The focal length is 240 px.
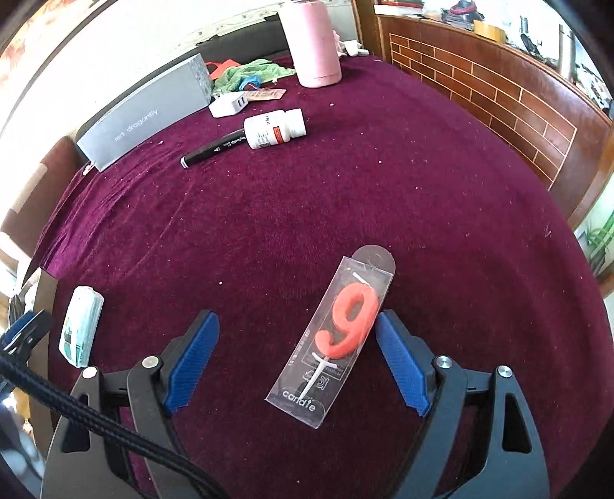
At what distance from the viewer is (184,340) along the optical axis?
83 mm

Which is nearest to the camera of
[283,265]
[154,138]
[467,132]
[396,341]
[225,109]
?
[396,341]

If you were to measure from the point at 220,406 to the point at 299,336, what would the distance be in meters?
0.063

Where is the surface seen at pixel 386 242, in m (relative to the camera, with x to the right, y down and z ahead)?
(0.056, -0.005, 0.137)

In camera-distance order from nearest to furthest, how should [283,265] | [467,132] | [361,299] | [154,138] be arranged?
[361,299] → [283,265] → [467,132] → [154,138]

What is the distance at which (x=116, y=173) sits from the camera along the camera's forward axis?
0.316 meters

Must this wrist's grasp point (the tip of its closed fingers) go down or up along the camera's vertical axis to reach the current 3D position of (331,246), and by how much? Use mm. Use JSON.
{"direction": "up", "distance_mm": 40}

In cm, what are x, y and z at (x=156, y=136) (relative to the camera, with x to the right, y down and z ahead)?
(-25.0, -20.7, 33.5)

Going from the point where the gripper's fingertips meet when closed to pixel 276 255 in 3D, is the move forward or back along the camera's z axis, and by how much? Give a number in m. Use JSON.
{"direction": "forward", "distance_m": 0.021}

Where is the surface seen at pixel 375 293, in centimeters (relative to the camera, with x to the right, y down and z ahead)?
(4.0, 2.1, 11.2)

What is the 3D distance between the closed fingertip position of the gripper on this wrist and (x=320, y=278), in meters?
0.026

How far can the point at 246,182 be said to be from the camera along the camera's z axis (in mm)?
197

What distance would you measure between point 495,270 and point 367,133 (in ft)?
0.537

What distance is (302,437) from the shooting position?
0.300 feet

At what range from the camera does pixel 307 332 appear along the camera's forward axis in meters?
0.114

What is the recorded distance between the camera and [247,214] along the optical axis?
17.6cm

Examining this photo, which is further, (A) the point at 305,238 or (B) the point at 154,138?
(B) the point at 154,138

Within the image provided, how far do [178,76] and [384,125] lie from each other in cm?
33.2

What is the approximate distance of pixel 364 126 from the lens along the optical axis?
0.671 ft

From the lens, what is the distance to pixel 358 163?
0.178 meters

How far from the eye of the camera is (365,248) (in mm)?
136

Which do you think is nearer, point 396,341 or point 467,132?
point 396,341

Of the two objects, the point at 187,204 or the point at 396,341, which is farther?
the point at 187,204

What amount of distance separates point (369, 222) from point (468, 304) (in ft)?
0.267

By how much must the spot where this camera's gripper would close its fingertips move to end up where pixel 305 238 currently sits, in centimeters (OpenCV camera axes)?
(0.6, -4.5, 2.3)

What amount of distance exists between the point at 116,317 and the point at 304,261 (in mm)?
169

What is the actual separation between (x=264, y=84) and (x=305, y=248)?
0.338m
